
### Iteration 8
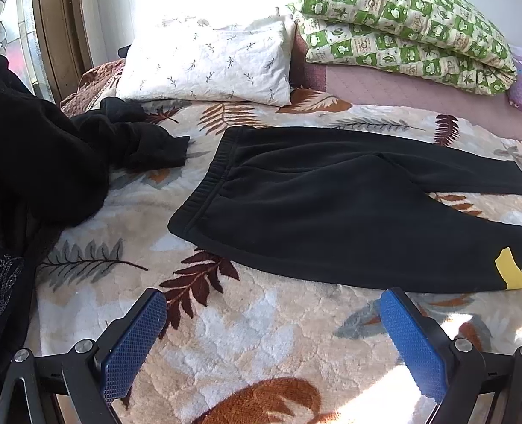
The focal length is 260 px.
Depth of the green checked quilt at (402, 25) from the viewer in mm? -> 340 millimeters.
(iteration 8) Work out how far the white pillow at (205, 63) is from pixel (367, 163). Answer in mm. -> 374 millimeters.

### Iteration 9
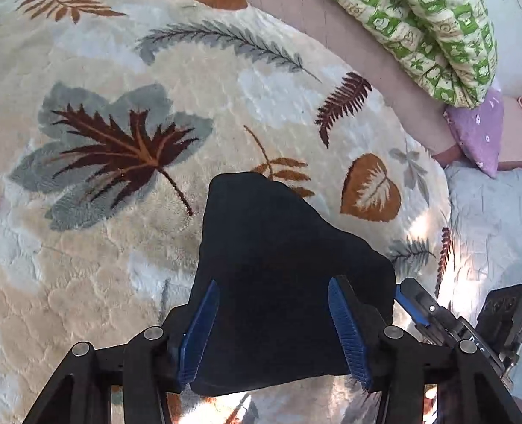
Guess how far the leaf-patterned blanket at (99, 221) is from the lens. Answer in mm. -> 159 millimeters.
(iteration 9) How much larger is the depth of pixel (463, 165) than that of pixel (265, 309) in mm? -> 388 millimeters.
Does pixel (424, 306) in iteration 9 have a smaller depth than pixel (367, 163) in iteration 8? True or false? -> True.
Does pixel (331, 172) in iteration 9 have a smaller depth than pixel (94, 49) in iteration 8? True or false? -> True.
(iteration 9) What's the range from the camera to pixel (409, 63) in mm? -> 333 millimeters.
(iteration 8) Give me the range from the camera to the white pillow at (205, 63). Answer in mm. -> 458 millimeters.
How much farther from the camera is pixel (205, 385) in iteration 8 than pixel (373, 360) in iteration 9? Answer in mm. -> 94 millimeters.
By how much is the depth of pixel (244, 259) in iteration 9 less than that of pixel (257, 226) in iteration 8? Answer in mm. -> 89 millimeters.
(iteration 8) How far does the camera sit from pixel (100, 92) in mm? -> 525 millimeters.
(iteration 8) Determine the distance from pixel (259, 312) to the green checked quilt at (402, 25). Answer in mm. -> 516 millimeters.
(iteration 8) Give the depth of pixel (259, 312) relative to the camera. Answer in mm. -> 206 millimeters.
